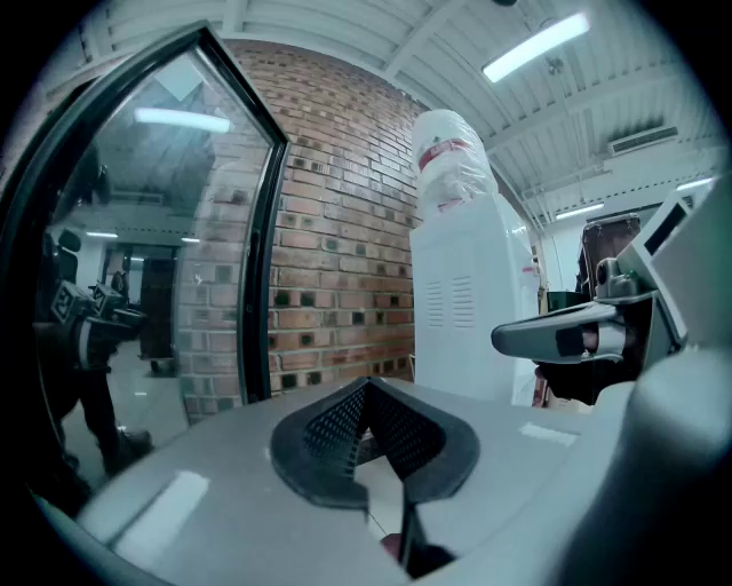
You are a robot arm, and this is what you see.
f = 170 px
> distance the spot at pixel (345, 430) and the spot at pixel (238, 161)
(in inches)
About 17.2 inches.
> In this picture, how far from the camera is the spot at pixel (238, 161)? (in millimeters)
About 245 millimeters.
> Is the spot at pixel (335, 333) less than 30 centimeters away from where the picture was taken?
No.
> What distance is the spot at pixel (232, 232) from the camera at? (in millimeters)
About 259 millimeters.
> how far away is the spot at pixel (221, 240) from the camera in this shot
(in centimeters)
About 23.7 centimeters.
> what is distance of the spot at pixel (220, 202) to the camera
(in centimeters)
About 22.5 centimeters.
